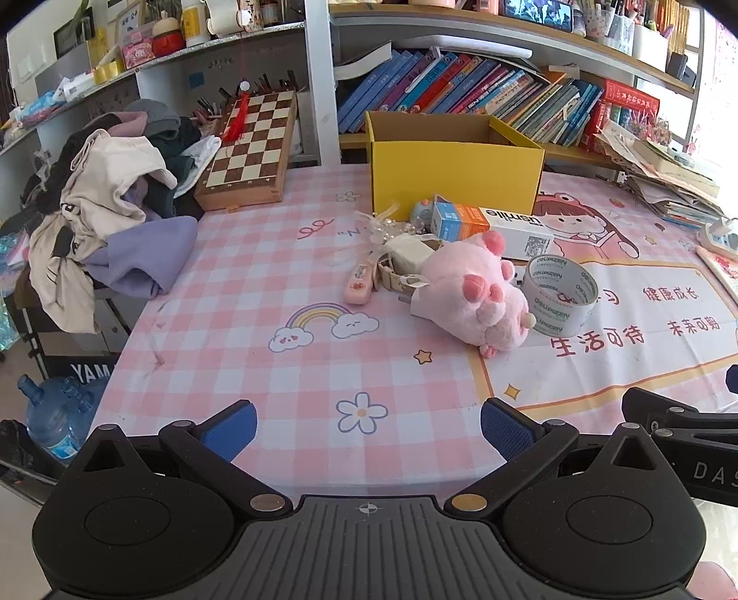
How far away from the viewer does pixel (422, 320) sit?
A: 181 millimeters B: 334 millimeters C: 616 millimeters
B
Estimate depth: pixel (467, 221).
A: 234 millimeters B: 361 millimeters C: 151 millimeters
B
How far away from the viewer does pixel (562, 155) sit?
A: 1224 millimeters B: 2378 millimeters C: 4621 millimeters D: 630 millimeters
D
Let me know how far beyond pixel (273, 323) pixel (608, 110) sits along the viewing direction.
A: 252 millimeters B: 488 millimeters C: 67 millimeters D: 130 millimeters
A
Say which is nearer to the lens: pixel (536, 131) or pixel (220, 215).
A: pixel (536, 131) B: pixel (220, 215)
B
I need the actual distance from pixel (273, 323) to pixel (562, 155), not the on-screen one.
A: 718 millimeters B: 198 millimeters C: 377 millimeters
A
